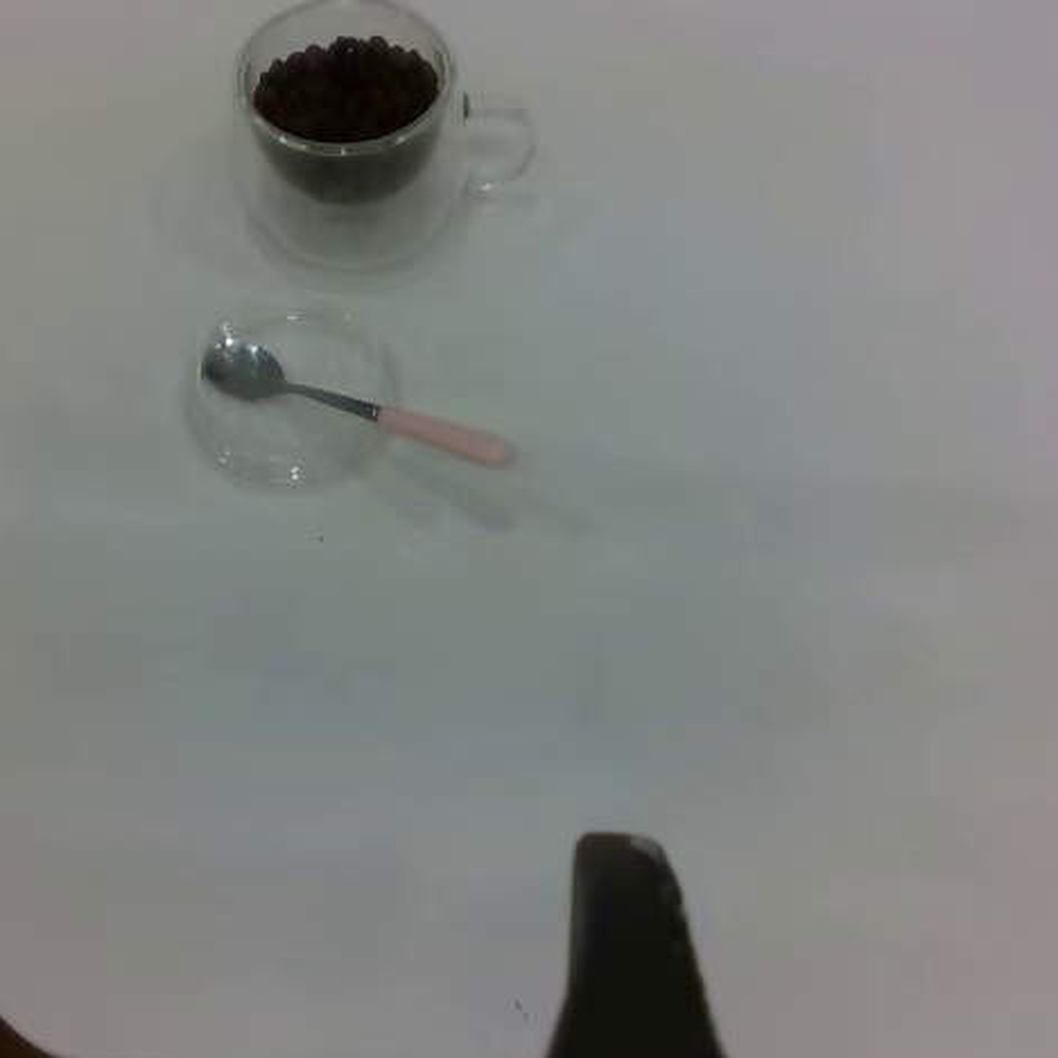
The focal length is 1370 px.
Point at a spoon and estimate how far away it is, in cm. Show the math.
Pixel: (238, 367)
Endpoints: (204, 355), (496, 465)
Span in pixels = sqrt((496 - 204)**2 + (465 - 355)**2) = 312 px
True span ~ 12.9 cm
Distance from the camera = focal length * true span / span in pixels = 1370 * 12.9 / 312 = 56.6 cm
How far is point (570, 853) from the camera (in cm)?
46.7
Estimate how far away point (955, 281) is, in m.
0.57
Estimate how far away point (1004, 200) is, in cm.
59.4
